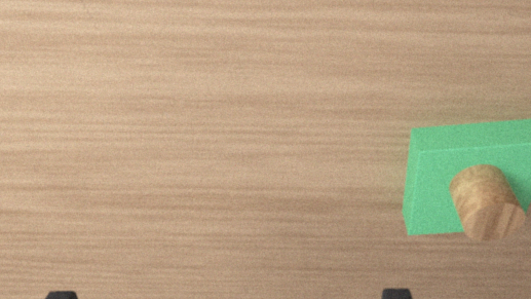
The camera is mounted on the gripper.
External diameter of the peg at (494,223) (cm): 2.6
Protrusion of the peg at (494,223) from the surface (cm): 2.4
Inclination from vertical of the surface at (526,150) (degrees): 90
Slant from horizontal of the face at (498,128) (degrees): 90
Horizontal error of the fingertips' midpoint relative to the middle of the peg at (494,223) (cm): 11.0
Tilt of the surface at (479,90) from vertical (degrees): 90
